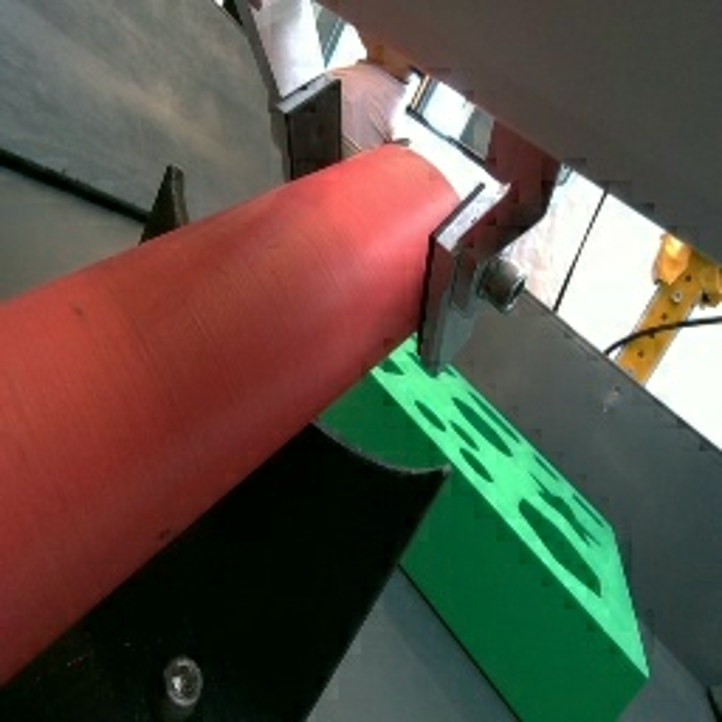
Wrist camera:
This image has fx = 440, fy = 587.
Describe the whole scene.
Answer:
A large red cylinder runs diagonally across the view, above a black piece with a curved edge and beside a metal bracket with a bolt. Below and to the right is a green block with variously shaped holes in its top, sitting on a grey surface. Grey panels and a yellow mechanical part appear in the background.
what is distance of the fixture at (269, 607) to the camera
Reply in plain English.
Answer:
Looks like 12.0 cm.
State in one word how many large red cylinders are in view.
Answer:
One
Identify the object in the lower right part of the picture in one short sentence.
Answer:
It is a green block with variously shaped holes in its top.
